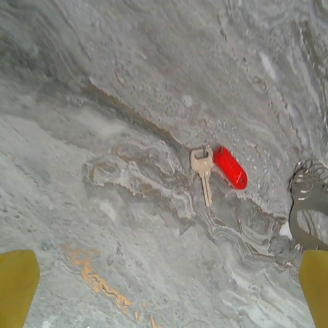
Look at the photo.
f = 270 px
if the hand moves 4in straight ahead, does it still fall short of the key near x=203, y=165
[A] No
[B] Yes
[B] Yes
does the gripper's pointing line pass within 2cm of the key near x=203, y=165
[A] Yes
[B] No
[B] No
